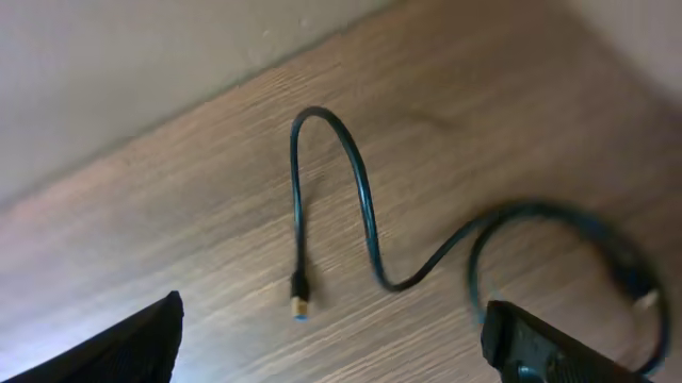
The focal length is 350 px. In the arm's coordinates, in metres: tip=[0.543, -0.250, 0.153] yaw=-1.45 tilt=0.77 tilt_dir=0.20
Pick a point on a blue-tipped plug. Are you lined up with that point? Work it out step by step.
Blue-tipped plug: pixel (299, 282)
Where the gripper would land if lowered straight down: (355, 315)
Offset right in the image ≈ -0.041 m
Offset up in the image ≈ 0.023 m
Image right, in the arm's axes = (cos(yaw), sin(yaw)) = (cos(-1.45), sin(-1.45)) = (0.121, -0.993)
Image up, in the arm's axes = (-sin(yaw), cos(yaw)) = (0.993, 0.121)
Move = offset right × image right + offset up × image up = -0.041 × (0.121, -0.993) + 0.023 × (0.993, 0.121) = (0.018, 0.043) m
Goal = tip + move = (0.543, -0.250) + (0.018, 0.043) = (0.561, -0.207) m
Length of the move = √(0.018² + 0.043²) = 0.047 m
Lined up (within 0.02 m)? 0.047 ≥ 0.02, so no
